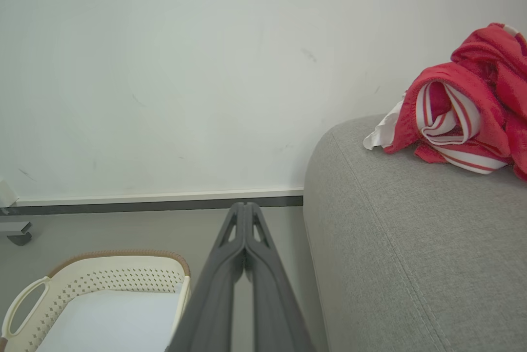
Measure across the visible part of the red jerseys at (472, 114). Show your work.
Actual size ≈ 15.3 cm
Edge pixels: (461, 167), (492, 23)
Size in pixels = √((492 - 461)² + (167 - 23)²) = 147 px
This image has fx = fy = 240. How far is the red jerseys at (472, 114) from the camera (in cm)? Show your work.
Depth = focal length × actual size / size in pixels = 240 × 15.3 / 147 = 25.0 cm
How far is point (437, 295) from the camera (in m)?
0.189
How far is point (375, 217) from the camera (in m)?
0.272
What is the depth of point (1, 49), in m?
0.534
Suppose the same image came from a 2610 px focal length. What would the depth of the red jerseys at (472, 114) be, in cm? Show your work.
Depth = focal length × actual size / size in pixels = 2610 × 15.3 / 147 = 271.7 cm
